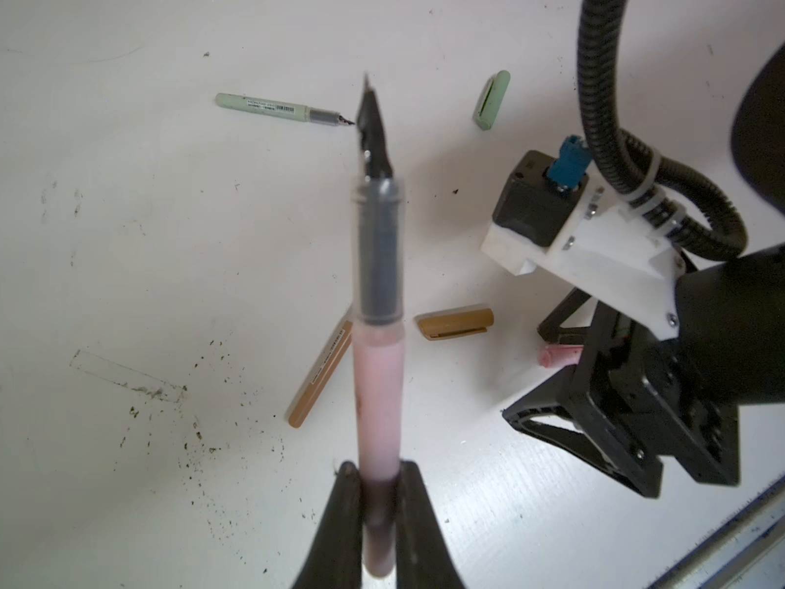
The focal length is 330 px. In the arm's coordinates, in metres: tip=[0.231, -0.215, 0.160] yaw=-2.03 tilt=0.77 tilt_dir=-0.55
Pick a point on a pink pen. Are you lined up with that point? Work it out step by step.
Pink pen: pixel (377, 367)
Where the gripper would land, going straight down: (380, 479)
Gap right in the picture ≈ -0.003 m
Gap up in the picture ≈ 0.026 m
Picture right, in the arm's axes = (cos(yaw), sin(yaw)) = (cos(-2.03), sin(-2.03)) = (-0.443, -0.896)
Picture up, in the arm's axes = (-sin(yaw), cos(yaw)) = (0.896, -0.443)
Move = gap right · picture right + gap up · picture up = -0.003 · (-0.443, -0.896) + 0.026 · (0.896, -0.443) = (0.025, -0.009) m
New position = tip + move = (0.231, -0.215) + (0.025, -0.009) = (0.256, -0.224) m
Length of the move = √(0.025² + (-0.009)²) = 0.027 m
Lined up (within 0.02 m)? 0.027 ≥ 0.02, so no
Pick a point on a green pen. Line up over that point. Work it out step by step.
Green pen: pixel (276, 107)
Where the gripper would land, going straight down: (380, 479)
Gap right in the picture ≈ -0.078 m
Gap up in the picture ≈ 0.250 m
Picture right, in the arm's axes = (cos(yaw), sin(yaw)) = (cos(-2.03), sin(-2.03)) = (-0.443, -0.896)
Picture up, in the arm's axes = (-sin(yaw), cos(yaw)) = (0.896, -0.443)
Move = gap right · picture right + gap up · picture up = -0.078 · (-0.443, -0.896) + 0.250 · (0.896, -0.443) = (0.259, -0.041) m
New position = tip + move = (0.231, -0.215) + (0.259, -0.041) = (0.490, -0.256) m
Length of the move = √(0.259² + (-0.041)²) = 0.262 m
Lined up before moving (within 0.02 m)? 0.262 ≥ 0.02, so no
